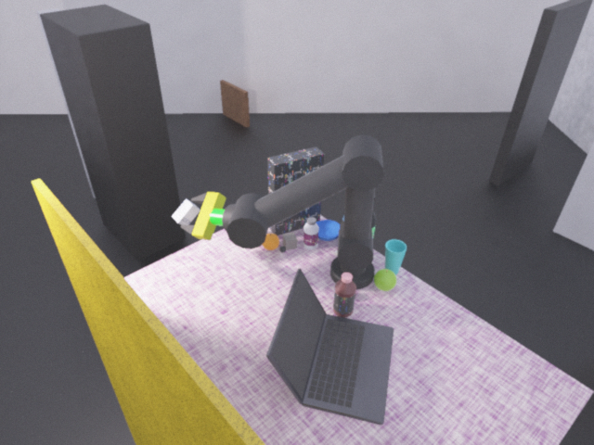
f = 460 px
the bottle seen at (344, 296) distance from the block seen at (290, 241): 0.4 metres.
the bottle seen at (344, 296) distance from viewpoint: 1.3 metres.
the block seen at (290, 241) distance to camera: 1.6 metres.
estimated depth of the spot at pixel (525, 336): 2.4 metres.
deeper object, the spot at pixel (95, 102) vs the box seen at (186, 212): The spot at pixel (95, 102).
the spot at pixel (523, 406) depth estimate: 1.2 metres.
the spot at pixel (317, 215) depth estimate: 1.7 metres.
